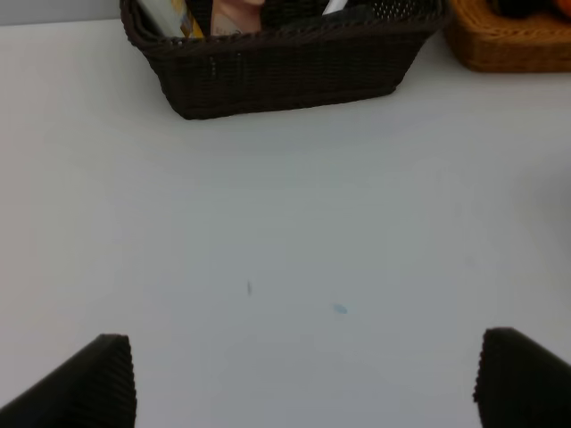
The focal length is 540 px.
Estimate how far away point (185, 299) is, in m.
0.327
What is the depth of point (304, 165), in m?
0.407
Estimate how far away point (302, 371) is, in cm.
30.2
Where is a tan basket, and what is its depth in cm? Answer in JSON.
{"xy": [508, 53], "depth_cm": 45.8}
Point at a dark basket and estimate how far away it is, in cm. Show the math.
Pixel: (285, 76)
Endpoints: (147, 59), (413, 59)
Apparent span = 413 - 147 = 266 px
Actual span ≈ 19.9 cm
Distance = focal length · actual span / apparent span = 540 · 19.9 / 266 = 40.4 cm
